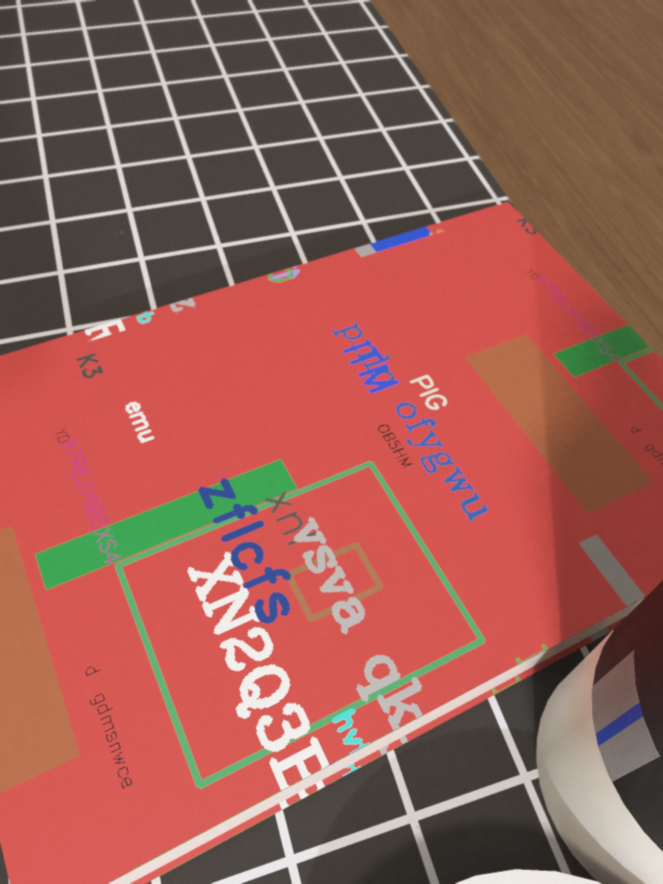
What's the spatial distance between the point at column 170, row 307 and the point at column 274, row 584 (mm)?
=> The actual distance between the point at column 170, row 307 and the point at column 274, row 584 is close to 97 millimeters.
In this picture, how far from the camera is the point at column 170, row 307 (mm)?
=> The point at column 170, row 307 lies at roughly 224 millimeters from the camera.
How far does the camera sit from the point at column 78, row 464 (mm)?
=> The camera depth at the point at column 78, row 464 is 190 millimeters.
Is the point at column 100, row 817 or is the point at column 525, row 85 the farther one from the camera?
=> In this photo, of the point at column 100, row 817 and the point at column 525, row 85, the more distant one is the point at column 525, row 85.
